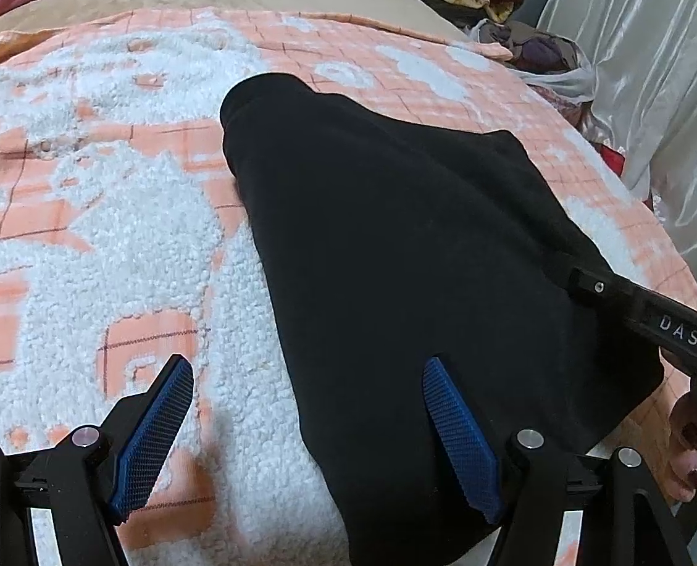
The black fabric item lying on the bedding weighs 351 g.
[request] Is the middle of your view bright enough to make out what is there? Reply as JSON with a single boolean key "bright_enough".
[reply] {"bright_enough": true}
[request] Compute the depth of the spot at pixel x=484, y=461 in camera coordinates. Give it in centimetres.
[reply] 7.5
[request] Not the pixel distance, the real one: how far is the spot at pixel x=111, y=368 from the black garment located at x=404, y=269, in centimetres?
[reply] 13.3
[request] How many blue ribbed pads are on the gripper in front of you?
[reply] There are two blue ribbed pads.
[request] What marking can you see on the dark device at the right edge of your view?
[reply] It has pale lettering on it, of which "DAS" is visible.
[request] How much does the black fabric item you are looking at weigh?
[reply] 351 g
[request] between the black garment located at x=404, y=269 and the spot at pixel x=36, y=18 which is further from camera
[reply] spot at pixel x=36, y=18
